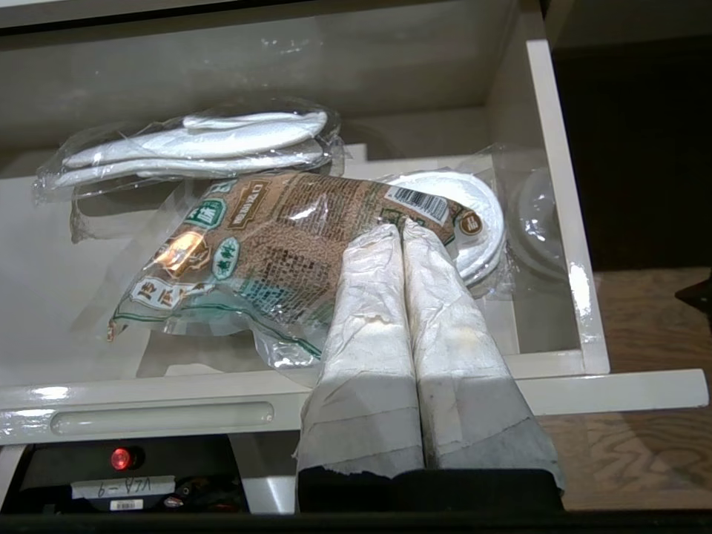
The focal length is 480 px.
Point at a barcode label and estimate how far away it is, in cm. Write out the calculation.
Position in the image: (430, 205)
Opposite edges: (392, 187), (446, 214)
Size in pixels = sqrt((446 - 392)^2 + (214 - 187)^2) = 60 px
Actual size: about 4.7 cm
Distance from the camera = focal length * actual size / size in pixels = 480 * 4.7 / 60 = 37.6 cm
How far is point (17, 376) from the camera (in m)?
0.468
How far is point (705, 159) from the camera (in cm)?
89.3
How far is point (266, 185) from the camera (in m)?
0.401
